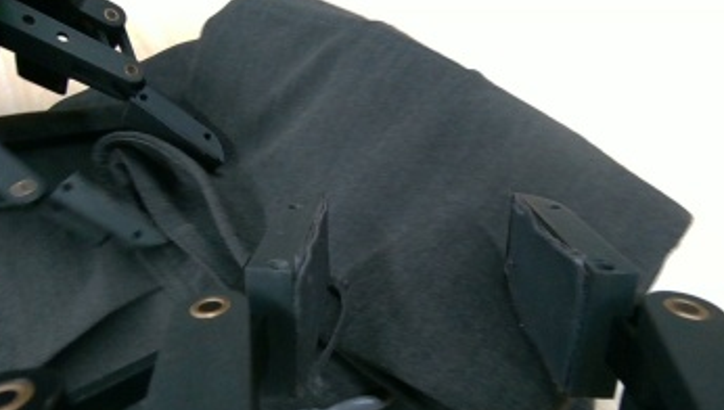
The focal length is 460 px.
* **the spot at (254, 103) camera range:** 232 mm
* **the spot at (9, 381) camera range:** 62 mm
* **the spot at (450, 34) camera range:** 240 mm
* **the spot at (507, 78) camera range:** 222 mm
